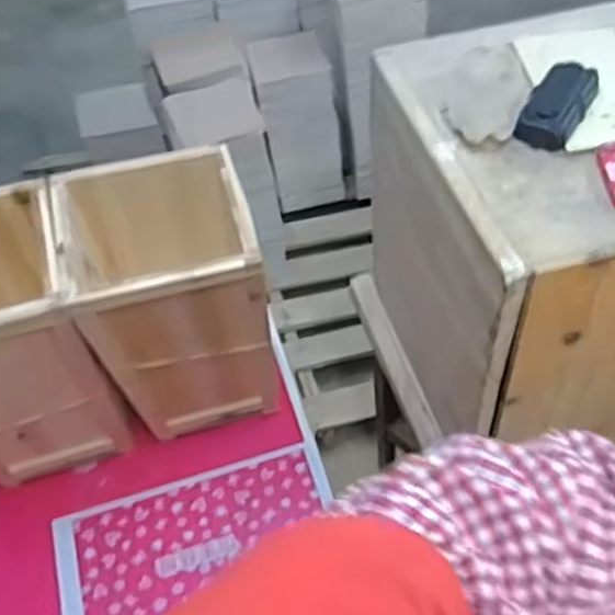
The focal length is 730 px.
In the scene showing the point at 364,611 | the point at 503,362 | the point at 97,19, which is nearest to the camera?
the point at 364,611

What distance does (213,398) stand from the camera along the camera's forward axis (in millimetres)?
1143

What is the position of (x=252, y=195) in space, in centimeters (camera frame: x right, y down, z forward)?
(-12.1, -25.8, 179.6)

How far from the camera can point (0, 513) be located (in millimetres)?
1188

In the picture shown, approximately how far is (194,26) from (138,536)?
3.914 feet

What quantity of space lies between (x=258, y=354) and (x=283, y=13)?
38.91 inches

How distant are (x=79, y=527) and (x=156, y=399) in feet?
0.777

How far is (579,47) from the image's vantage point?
2.423ft

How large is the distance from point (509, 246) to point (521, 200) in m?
0.053

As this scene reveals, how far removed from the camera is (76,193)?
1.085 metres

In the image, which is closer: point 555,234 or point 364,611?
point 364,611

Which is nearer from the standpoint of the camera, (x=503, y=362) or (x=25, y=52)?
(x=503, y=362)

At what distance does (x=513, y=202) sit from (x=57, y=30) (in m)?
2.404

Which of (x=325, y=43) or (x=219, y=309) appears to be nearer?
(x=219, y=309)

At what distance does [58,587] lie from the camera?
3.617ft

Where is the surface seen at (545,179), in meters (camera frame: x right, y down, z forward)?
(0.209, -0.112, 0.631)

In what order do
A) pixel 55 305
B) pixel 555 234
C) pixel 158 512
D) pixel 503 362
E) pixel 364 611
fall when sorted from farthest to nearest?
pixel 158 512, pixel 55 305, pixel 503 362, pixel 555 234, pixel 364 611

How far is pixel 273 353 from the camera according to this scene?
1239 millimetres

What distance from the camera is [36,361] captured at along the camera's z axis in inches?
39.74

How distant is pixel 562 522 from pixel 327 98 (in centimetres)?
158.3

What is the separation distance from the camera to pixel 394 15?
67.51 inches

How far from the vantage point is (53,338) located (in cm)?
97.7

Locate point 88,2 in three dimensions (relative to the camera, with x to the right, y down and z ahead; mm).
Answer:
(-707, -997, 2665)
